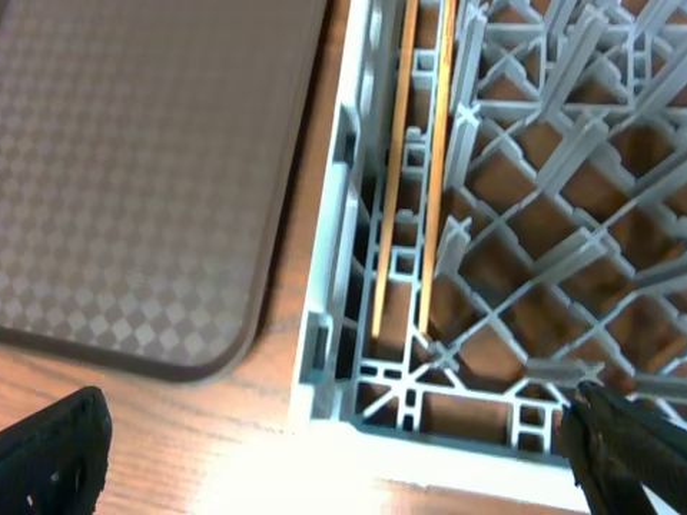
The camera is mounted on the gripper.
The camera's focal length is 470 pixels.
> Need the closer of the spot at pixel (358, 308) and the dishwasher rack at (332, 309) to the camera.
the dishwasher rack at (332, 309)
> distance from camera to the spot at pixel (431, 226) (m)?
0.273 metres
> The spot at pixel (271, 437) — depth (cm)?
27.8 centimetres
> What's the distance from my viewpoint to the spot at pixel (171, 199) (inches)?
12.6 inches
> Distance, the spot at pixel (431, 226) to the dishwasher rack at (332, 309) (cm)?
9.7 centimetres
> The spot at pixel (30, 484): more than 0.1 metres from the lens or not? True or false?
false
